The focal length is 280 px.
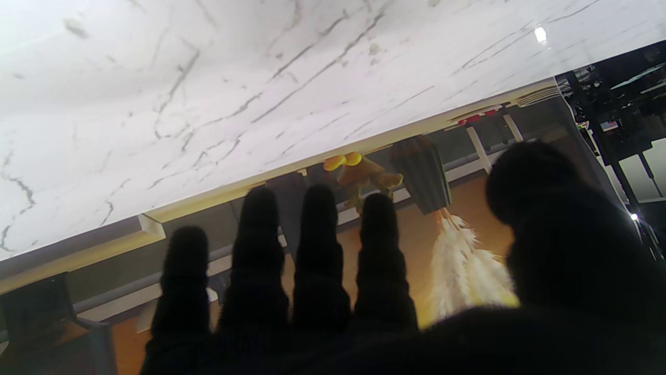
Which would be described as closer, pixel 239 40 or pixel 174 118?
pixel 239 40

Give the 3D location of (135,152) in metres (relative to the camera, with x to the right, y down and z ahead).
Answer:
(-0.138, -0.026, 0.207)

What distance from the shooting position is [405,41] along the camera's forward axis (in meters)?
0.19

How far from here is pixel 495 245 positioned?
0.69m

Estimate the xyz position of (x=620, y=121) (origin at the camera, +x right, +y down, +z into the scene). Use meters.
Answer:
(2.369, -0.532, 2.215)

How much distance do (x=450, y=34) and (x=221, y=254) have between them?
22.04 inches

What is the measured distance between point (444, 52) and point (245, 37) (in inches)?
6.25

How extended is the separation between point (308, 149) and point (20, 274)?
566mm

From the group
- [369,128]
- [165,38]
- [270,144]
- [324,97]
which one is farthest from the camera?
[369,128]

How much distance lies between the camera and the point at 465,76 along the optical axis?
0.922 feet

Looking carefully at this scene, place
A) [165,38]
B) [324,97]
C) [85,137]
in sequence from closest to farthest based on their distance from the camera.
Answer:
[165,38]
[85,137]
[324,97]

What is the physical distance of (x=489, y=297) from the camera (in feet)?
2.20

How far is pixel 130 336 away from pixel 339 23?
63.6 cm

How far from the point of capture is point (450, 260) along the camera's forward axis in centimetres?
67.9

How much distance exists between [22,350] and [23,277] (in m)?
0.13

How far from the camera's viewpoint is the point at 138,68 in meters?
0.13

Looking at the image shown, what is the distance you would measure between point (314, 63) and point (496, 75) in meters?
0.24

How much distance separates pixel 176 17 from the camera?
0.12 meters

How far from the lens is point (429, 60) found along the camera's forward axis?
0.740ft

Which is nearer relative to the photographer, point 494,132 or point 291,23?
point 291,23

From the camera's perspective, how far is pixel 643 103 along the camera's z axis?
2131 mm

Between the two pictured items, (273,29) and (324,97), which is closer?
(273,29)

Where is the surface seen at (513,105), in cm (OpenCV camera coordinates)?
(52.6, -22.6, 77.6)
